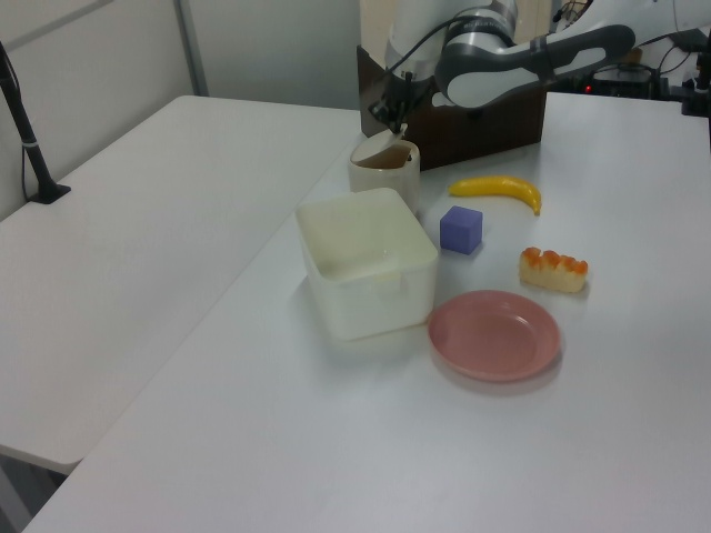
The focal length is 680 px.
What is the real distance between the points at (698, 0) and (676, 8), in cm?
2.5
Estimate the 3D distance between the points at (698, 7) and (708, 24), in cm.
4.3
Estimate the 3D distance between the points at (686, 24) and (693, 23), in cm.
0.9
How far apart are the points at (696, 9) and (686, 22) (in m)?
0.022
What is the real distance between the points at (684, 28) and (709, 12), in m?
0.036
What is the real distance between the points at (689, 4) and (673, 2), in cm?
1.8
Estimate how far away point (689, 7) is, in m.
0.818
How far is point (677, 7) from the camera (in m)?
0.823
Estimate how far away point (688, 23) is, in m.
0.840
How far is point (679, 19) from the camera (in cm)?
83.5
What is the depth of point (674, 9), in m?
0.825
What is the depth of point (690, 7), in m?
0.818
